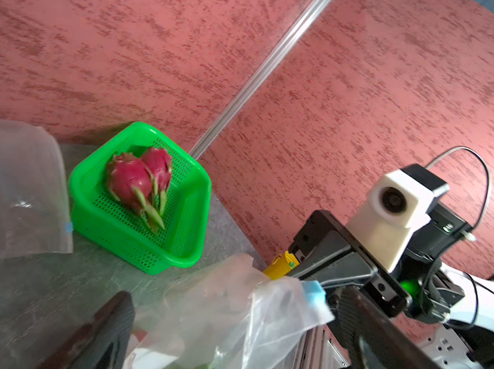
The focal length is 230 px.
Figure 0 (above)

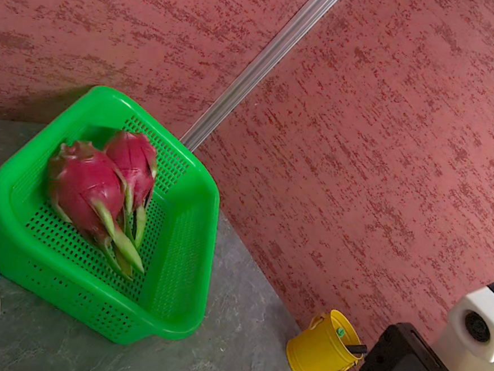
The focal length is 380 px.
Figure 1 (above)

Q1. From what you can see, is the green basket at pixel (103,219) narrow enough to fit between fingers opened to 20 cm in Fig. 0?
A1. no

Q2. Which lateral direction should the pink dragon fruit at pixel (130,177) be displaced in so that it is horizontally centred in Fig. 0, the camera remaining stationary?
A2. right

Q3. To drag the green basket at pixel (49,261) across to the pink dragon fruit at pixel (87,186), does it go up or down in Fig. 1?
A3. up

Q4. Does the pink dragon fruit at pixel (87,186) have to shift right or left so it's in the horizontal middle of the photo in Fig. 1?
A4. right

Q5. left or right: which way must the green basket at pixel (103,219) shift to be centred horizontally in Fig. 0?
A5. right

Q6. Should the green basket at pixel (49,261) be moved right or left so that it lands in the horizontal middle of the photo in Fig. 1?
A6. right

